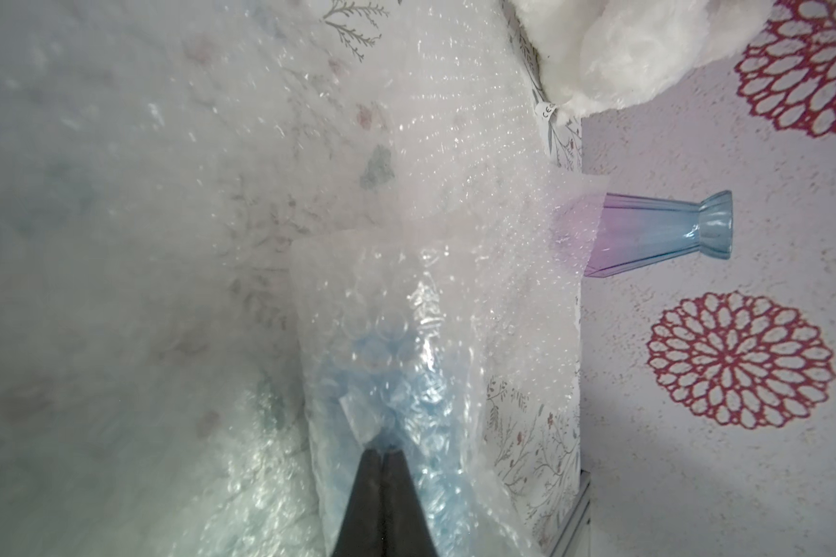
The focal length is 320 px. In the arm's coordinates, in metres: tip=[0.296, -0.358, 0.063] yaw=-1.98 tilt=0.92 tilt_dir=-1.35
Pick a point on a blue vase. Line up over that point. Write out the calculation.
Blue vase: at (648, 231)
Where the gripper would land: (294, 417)
Offset right in the image: about 0.338 m
Offset up in the image: about 0.101 m
Image right, in the arm's axes = (cos(yaw), sin(yaw)) = (cos(-1.98), sin(-1.98)) = (-0.398, -0.917)
Image up, in the arm's axes = (-sin(yaw), cos(yaw)) = (0.917, -0.398)
Move = offset right * image right + offset up * image up = 0.338 * (-0.398, -0.917) + 0.101 * (0.917, -0.398) = (-0.042, -0.350) m
Goal = tip + move = (0.296, -0.358) + (-0.042, -0.350) = (0.254, -0.708) m
Distance to move = sqrt((-0.042)^2 + (-0.350)^2) = 0.353 m
Lined up to begin with (within 0.02 m)? 0.353 >= 0.02, so no
